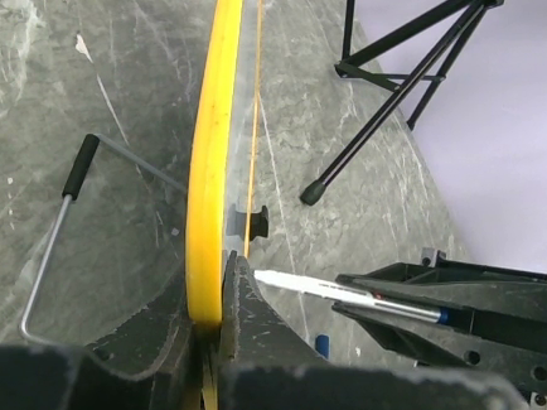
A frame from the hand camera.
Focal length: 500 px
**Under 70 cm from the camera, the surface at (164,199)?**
Yes.

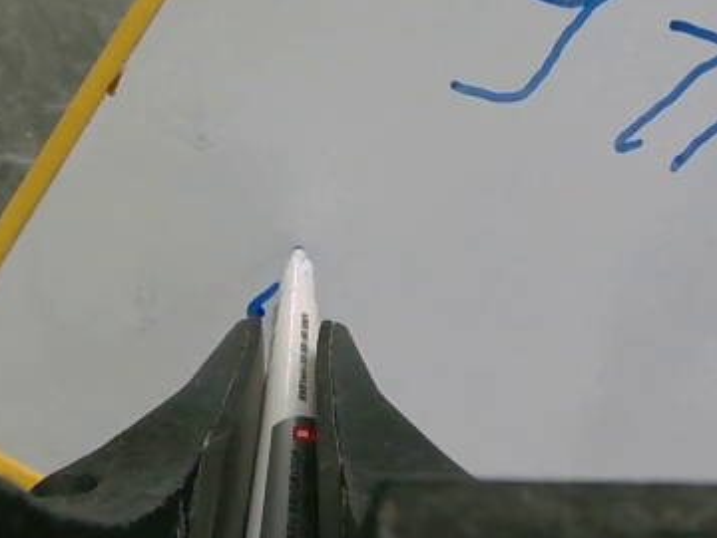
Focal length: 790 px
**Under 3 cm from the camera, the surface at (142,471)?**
No.

